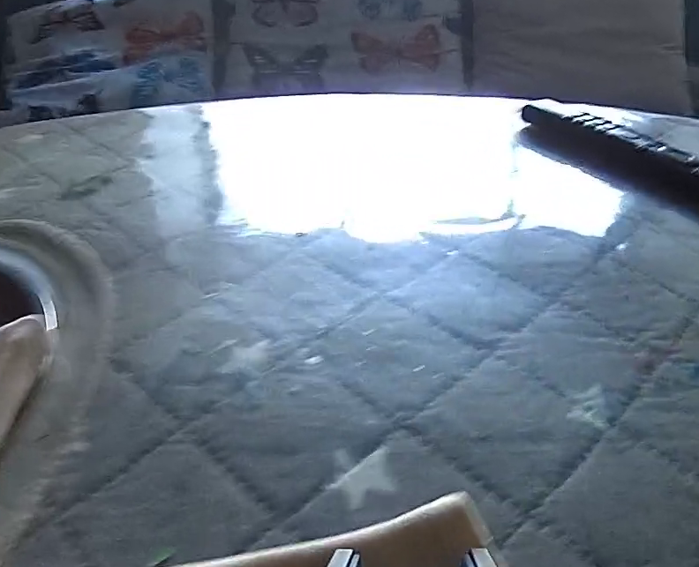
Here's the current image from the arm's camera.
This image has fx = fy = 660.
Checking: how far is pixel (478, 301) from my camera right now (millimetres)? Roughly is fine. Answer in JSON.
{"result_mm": 271}
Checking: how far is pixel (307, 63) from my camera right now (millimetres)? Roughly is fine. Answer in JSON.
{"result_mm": 1522}
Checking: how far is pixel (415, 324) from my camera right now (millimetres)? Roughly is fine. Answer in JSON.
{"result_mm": 257}
